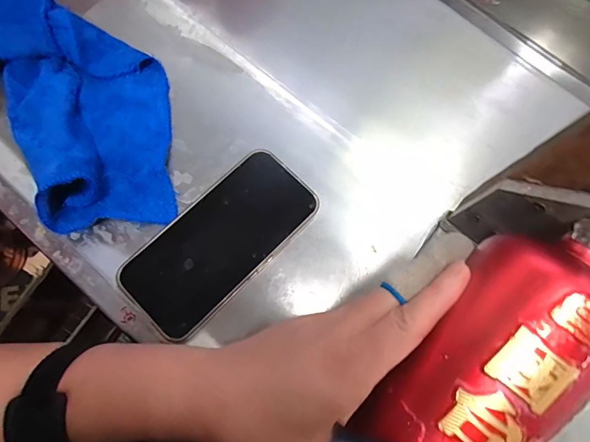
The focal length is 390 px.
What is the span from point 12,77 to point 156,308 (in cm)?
23.8

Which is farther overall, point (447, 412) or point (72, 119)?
point (72, 119)

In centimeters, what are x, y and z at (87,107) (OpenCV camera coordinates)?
(-17.9, -9.8, 33.4)

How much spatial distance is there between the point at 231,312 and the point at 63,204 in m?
0.16

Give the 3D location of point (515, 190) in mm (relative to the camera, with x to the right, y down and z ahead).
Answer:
(132, -18, 232)

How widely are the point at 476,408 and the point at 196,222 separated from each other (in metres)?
0.22

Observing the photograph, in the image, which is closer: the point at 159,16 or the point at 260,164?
the point at 260,164

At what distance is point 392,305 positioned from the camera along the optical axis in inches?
8.21

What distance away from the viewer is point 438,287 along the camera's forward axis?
0.658 feet

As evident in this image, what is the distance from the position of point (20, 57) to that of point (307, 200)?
0.898 ft

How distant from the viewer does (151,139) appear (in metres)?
0.34

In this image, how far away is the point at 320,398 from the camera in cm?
18.9

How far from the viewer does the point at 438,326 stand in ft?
0.65

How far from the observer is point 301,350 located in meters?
0.20

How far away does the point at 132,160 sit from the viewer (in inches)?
12.89

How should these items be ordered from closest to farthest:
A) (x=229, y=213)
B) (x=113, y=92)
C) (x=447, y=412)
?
(x=447, y=412) < (x=229, y=213) < (x=113, y=92)

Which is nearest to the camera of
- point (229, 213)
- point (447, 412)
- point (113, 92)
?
point (447, 412)

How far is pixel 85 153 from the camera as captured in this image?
311 millimetres

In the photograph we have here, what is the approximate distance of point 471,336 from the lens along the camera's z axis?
0.630 ft

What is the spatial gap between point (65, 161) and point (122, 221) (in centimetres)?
6.1

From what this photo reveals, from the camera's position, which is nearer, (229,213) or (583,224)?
(583,224)

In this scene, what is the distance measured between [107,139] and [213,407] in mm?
244

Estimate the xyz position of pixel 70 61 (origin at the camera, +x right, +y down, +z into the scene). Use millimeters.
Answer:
(-189, -134, 326)
